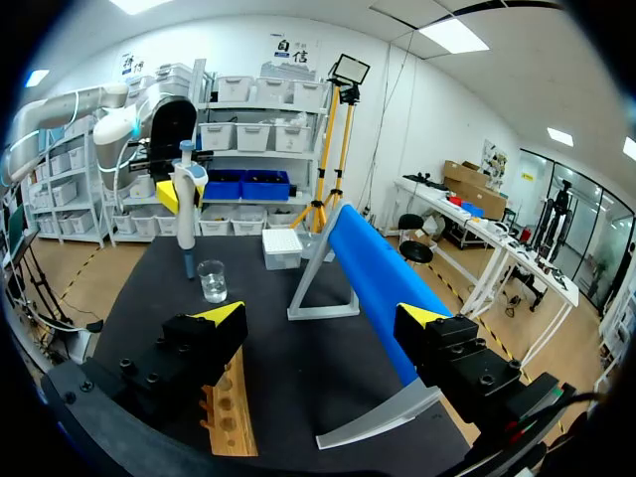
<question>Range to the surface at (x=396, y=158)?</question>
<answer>2.55 meters</answer>
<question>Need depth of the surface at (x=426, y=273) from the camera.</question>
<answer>2.03 meters</answer>
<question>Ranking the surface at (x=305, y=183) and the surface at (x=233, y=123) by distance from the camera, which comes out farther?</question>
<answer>The surface at (x=305, y=183)</answer>
